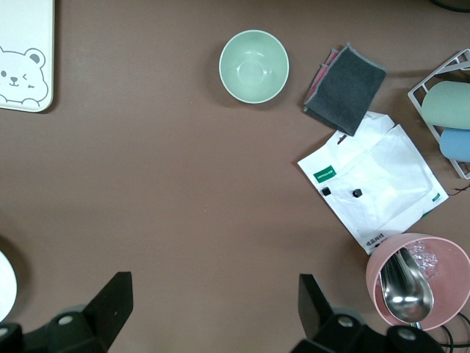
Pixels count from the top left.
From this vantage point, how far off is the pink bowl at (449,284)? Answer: 581 mm
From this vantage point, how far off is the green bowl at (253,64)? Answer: 522 mm
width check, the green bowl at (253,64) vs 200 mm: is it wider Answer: no
